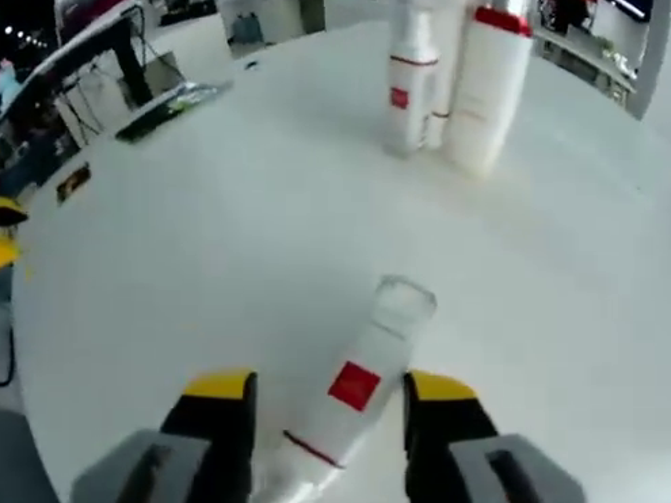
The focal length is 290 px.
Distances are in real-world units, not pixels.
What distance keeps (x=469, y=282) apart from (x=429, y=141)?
0.422 ft

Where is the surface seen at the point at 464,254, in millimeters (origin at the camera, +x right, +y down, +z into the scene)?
(78, 2, 161)

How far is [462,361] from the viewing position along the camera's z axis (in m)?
0.125

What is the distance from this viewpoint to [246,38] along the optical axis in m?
3.089

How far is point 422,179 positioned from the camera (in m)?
0.199

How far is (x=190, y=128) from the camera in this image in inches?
10.50

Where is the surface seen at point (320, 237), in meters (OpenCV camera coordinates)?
(-0.009, -0.008, 0.171)

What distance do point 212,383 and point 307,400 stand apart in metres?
0.050

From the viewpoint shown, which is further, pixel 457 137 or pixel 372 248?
pixel 457 137

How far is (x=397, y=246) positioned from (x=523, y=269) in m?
0.086

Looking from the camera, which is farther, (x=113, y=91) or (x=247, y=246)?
(x=113, y=91)

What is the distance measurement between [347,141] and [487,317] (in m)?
0.174

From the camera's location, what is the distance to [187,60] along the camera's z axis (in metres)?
1.355

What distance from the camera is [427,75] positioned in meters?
0.154

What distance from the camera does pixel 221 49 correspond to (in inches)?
57.95

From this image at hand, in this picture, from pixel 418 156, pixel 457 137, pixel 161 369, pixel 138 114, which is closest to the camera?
pixel 161 369

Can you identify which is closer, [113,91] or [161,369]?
[161,369]

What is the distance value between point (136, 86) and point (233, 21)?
152.29 inches

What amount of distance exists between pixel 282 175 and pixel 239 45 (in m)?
4.304

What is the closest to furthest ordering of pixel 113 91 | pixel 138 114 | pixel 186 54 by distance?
pixel 138 114, pixel 113 91, pixel 186 54

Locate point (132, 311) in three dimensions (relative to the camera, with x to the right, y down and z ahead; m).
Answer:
(-0.128, 0.038, 0.144)

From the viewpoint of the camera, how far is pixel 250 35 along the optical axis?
303.2cm

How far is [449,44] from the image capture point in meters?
0.144
